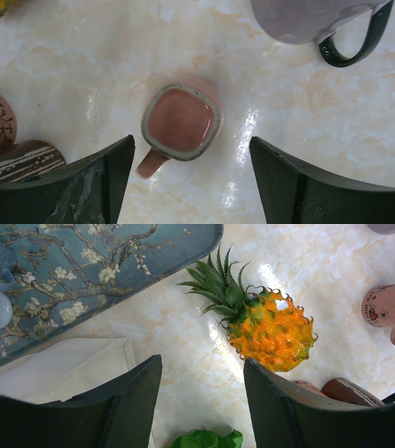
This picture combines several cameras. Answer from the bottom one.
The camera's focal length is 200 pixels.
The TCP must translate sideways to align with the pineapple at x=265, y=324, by 7.5 centimeters to the right.
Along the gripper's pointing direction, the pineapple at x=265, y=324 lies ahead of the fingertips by 7.9 centimeters.
